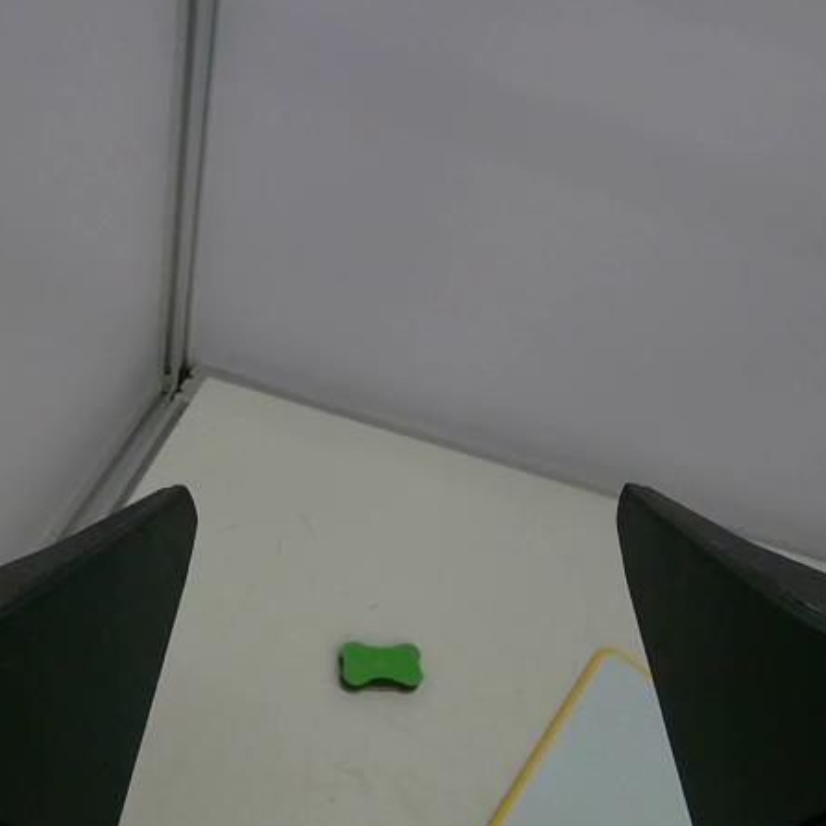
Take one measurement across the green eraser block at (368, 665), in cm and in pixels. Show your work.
True span ≈ 7.0 cm
Opposite edges: (340, 664), (419, 667)
Span in the image = √((419 − 340)² + (667 − 664)²) = 79 px
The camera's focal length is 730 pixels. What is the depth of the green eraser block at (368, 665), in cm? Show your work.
Depth = focal length × true span ÷ span in the image = 730 × 7.0 ÷ 79 = 64.7 cm
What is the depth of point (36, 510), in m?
0.632
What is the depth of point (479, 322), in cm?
80.9
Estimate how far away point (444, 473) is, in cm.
84.5
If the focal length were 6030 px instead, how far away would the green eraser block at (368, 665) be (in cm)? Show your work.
Depth = focal length × true span ÷ span in the image = 6030 × 7.0 ÷ 79 = 534.3 cm
